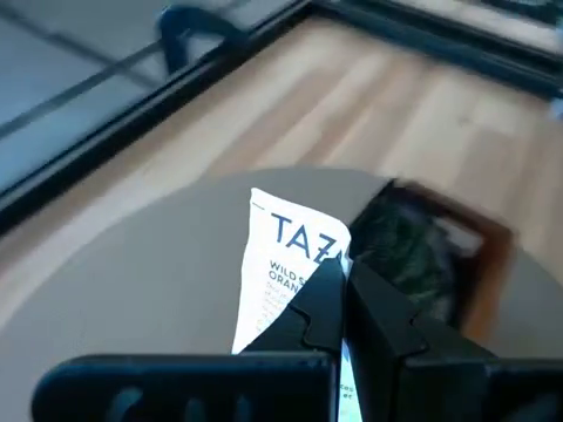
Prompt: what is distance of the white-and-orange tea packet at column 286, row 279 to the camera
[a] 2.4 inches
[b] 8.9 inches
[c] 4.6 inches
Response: [c]

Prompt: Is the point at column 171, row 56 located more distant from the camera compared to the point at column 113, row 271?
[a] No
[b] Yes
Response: [b]

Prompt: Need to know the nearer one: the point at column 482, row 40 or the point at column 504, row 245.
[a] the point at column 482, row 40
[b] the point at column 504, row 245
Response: [b]

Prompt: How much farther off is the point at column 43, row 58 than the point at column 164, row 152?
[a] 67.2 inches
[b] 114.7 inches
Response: [a]

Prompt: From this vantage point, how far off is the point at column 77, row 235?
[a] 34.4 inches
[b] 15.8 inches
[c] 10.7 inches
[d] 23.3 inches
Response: [c]

